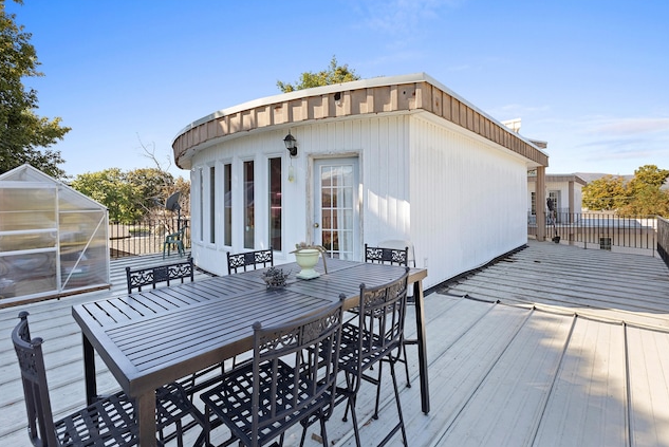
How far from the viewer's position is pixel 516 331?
3.15m

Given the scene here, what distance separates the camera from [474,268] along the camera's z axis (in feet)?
19.1

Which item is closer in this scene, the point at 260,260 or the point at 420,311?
the point at 420,311

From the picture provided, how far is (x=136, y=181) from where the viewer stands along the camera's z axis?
19420mm

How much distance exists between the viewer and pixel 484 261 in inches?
249

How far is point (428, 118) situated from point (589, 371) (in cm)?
330

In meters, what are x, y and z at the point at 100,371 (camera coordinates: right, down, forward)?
(-1.91, 1.20, 2.52)

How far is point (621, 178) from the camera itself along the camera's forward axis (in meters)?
26.0

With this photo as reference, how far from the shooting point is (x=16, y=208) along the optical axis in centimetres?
417

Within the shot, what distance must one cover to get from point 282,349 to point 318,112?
344 cm

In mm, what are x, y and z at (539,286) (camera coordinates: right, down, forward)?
(3113, 957, 4685)

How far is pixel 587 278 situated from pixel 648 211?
19.3m

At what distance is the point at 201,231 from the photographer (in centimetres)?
678

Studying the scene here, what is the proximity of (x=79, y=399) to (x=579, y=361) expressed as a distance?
12.5ft

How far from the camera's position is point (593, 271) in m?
5.66

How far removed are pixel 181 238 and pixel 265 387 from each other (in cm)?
824

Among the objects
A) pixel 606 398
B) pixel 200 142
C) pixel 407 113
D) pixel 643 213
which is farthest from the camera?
pixel 643 213

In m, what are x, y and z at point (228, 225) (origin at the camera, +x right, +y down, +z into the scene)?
(-1.99, 0.03, 5.80)

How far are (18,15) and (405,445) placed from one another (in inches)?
562

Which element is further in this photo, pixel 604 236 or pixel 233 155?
pixel 604 236

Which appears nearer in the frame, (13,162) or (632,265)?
(632,265)

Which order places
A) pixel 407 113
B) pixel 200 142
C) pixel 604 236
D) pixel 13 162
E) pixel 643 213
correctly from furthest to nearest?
pixel 643 213, pixel 604 236, pixel 13 162, pixel 200 142, pixel 407 113

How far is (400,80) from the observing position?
3.56 metres
